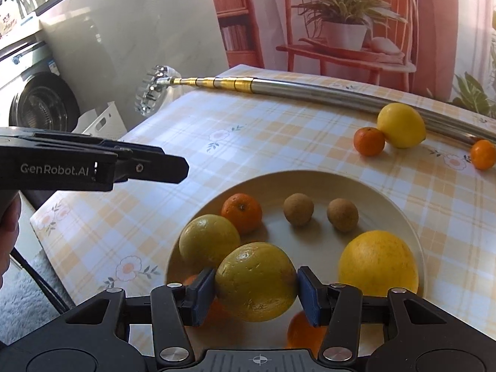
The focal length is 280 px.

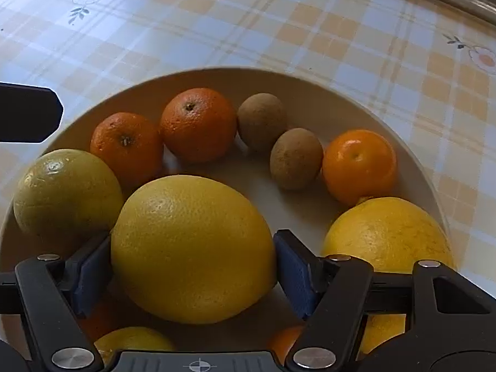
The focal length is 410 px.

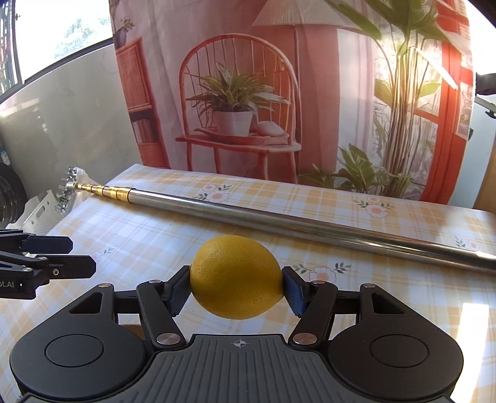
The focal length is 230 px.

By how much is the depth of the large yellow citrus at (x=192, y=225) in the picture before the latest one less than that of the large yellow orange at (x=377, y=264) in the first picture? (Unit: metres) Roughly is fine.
0.04 meters
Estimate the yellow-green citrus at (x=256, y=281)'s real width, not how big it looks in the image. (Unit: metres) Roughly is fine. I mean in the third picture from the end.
0.04 meters
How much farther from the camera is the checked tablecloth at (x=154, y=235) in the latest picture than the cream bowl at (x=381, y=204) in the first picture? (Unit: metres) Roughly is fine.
0.11 meters
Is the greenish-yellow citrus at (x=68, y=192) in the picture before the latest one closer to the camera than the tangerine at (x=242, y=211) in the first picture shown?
yep
